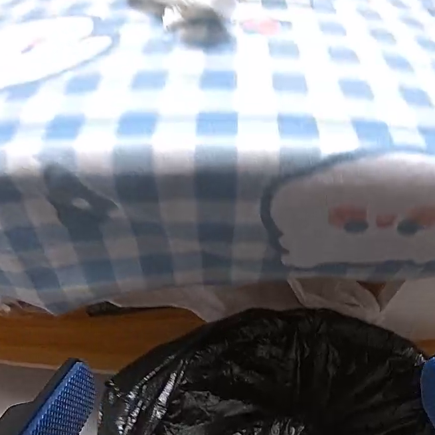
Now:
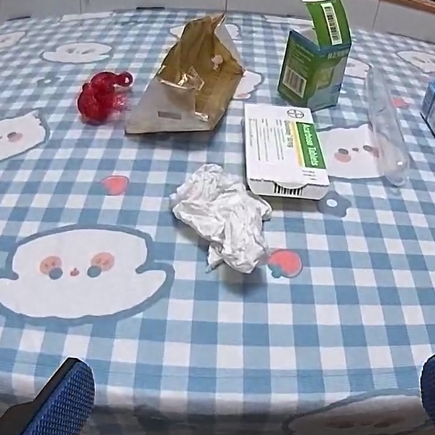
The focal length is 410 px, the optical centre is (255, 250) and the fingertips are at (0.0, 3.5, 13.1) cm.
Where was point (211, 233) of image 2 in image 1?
out of view
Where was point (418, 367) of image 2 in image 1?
out of view
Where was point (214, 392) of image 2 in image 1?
[152, 136]
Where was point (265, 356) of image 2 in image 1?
[231, 100]
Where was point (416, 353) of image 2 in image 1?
out of view
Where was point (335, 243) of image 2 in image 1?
[324, 17]
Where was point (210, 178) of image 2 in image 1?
out of view
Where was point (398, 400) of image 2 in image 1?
[430, 168]
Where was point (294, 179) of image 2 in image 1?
out of view
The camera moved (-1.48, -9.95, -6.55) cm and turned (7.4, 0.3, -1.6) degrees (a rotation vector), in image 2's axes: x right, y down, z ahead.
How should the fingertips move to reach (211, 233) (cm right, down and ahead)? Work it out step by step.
Match in image 1: out of view, so can't triangulate
Depth by eye ~ 25.9 cm
Right of the camera = (x - centre x) * depth / focal length = (211 - 255) * 25.9 / 410 = -2.8 cm
Down from the camera = (y - centre y) * depth / focal length = (233 - 250) * 25.9 / 410 = -1.1 cm
Offset = (right, down, depth) - fingertips = (-2.8, -1.1, 25.9) - (0.0, 3.5, 13.1) = (-2.8, -4.6, 12.8) cm
Would the fingertips close on that exact spot? no
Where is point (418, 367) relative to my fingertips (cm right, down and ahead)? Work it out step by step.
Match in image 1: out of view, so can't triangulate
Depth by eye ~ 22.9 cm
Right of the camera ~ 9.9 cm
Down from the camera ~ 7.1 cm
Offset = (right, down, depth) - fingertips = (9.9, 7.1, 22.9) - (0.0, 3.5, 13.1) = (9.9, 3.6, 9.8) cm
Would the fingertips close on that exact spot? no
